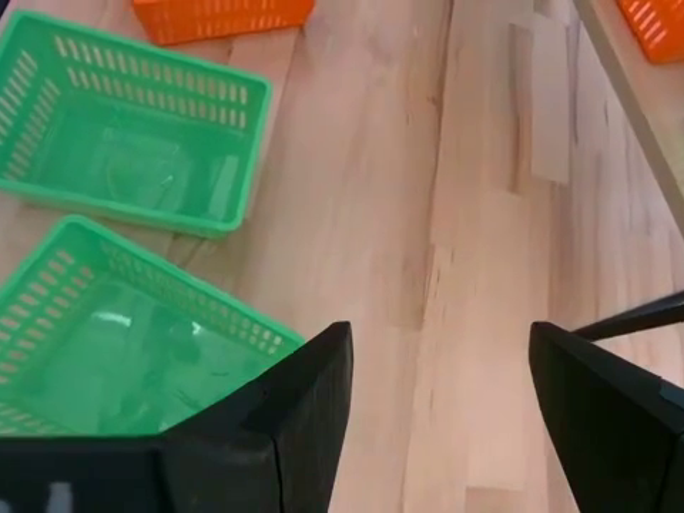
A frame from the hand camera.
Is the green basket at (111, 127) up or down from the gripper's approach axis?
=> Up.
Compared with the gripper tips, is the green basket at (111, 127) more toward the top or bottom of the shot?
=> Top.
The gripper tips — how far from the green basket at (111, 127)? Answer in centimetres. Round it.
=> About 33 cm.
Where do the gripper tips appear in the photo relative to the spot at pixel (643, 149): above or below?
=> Below.
